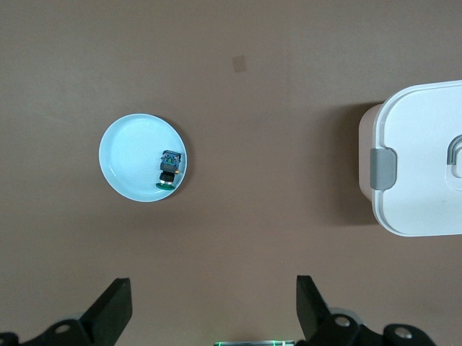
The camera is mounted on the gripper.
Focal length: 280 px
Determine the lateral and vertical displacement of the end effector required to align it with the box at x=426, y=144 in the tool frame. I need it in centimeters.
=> 29.2 cm right; 8.7 cm up
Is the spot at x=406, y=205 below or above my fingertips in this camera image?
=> above
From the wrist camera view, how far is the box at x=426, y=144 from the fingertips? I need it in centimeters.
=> approximately 39.5 cm
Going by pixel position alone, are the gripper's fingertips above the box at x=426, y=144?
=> no
